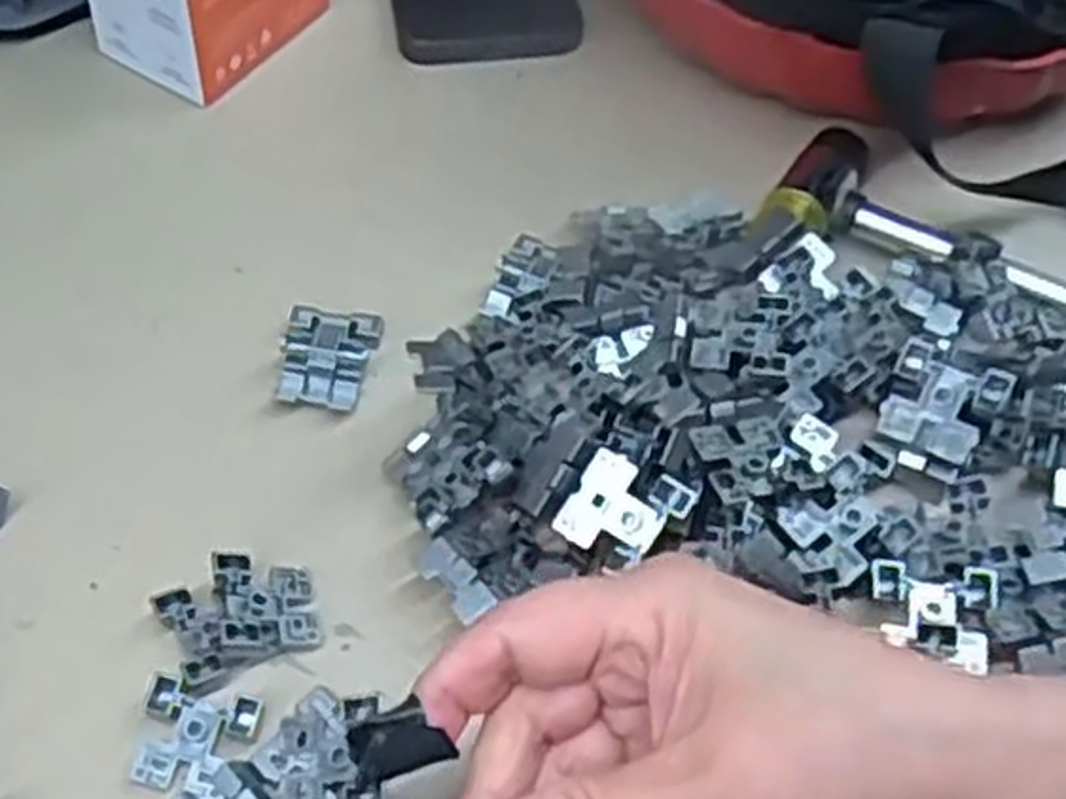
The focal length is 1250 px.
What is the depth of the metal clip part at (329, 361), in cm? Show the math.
Endpoints: (351, 313), (331, 415)
Physical size ≈ 3.6 cm
Size in the image = √((351 - 331)² + (415 - 313)²) = 104 px
Depth = focal length · physical size / size in the image = 1250 · 3.6 / 104 = 43.3 cm
